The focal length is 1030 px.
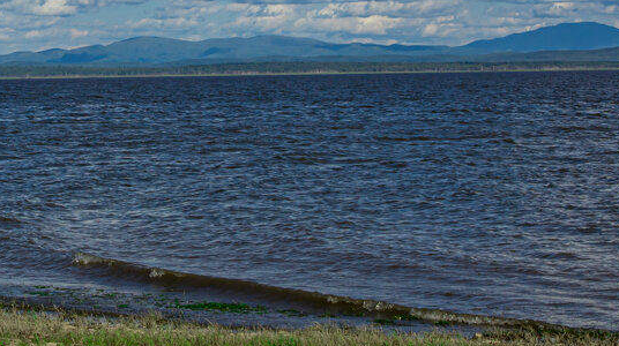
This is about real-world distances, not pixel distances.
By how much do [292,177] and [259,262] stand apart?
19.2 metres

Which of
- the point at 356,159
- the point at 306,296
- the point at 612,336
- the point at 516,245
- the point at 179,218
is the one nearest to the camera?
the point at 612,336

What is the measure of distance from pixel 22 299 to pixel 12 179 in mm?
25464

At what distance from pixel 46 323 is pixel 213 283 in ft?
24.3

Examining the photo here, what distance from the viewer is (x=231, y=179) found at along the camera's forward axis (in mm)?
47252

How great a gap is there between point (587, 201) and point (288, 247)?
1391cm

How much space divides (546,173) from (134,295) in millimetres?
28269

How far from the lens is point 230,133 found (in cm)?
7877

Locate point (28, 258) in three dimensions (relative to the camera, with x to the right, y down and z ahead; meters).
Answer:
(-8.19, 2.51, 29.61)

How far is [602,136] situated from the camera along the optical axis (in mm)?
71536

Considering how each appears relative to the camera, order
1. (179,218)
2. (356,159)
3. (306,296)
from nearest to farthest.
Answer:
(306,296) → (179,218) → (356,159)

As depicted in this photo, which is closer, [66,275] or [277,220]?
[66,275]

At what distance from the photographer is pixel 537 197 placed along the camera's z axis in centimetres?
4047

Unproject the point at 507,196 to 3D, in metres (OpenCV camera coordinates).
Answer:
(7.76, 0.94, 40.92)

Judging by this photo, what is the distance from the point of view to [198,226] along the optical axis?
34.8 m

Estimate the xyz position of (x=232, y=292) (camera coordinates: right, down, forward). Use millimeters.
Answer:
(-1922, 2985, 25607)

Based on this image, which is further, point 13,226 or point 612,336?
point 13,226

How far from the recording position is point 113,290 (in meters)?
25.9

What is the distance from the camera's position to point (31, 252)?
3045cm

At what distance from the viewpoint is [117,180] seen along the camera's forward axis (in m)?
47.8

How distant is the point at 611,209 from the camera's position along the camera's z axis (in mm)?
37155

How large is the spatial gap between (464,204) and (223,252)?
11872 millimetres

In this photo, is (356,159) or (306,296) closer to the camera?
(306,296)
